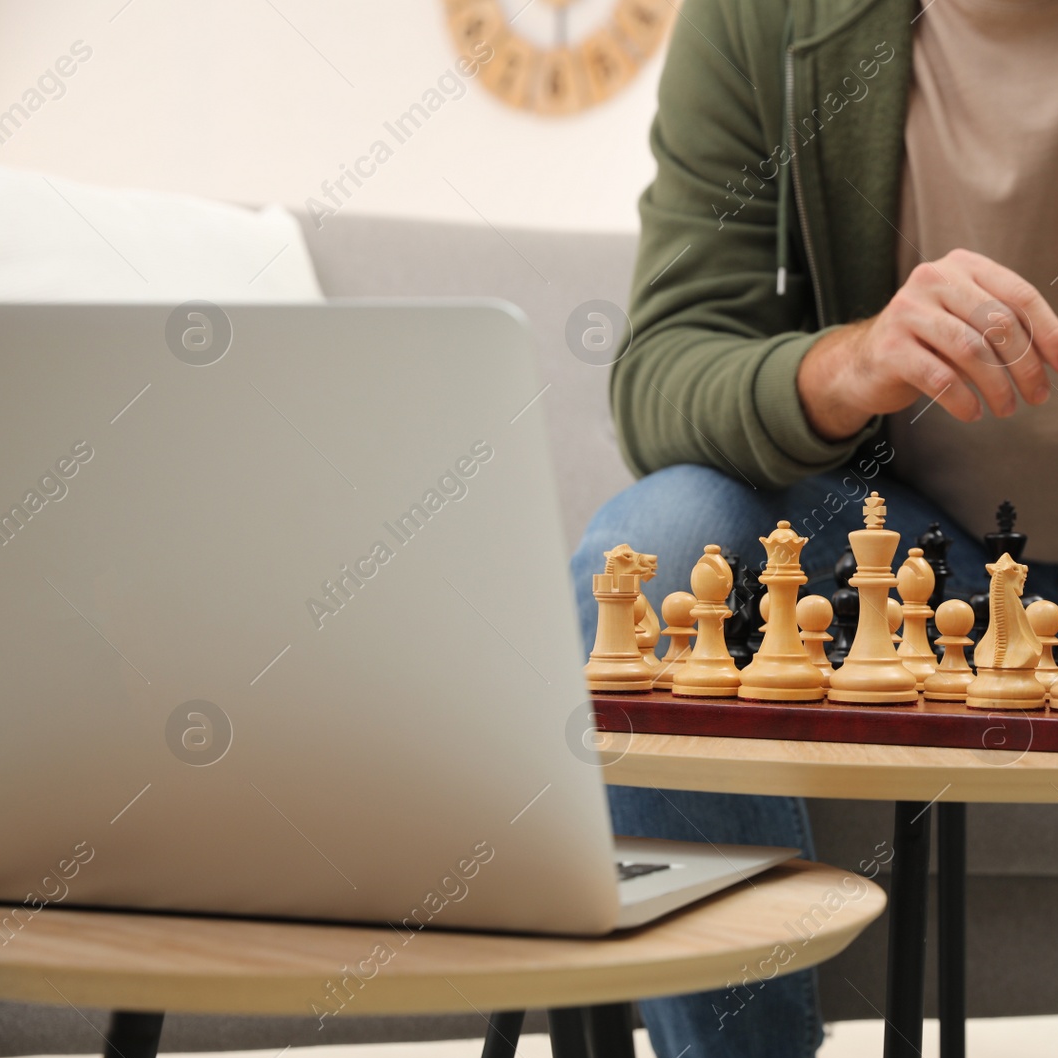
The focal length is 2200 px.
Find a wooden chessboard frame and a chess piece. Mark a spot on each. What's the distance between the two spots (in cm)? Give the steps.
Wooden chessboard frame: pixel (943, 722), depth ≈ 96.6 cm
Chess piece: pixel (873, 627), depth ≈ 104.8 cm
Difference in the image plane ≈ 4.7 cm
Depth difference = 104.8 - 96.6 = 8.2 cm
Total distance = sqrt(difference in the image plane^2 + depth difference^2) = sqrt(4.7^2 + 8.2^2) = 9.5 cm
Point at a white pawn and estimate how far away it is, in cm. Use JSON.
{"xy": [953, 651], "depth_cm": 106.8}
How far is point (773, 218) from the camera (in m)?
1.557
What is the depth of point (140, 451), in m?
0.752
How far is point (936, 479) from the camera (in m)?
1.529
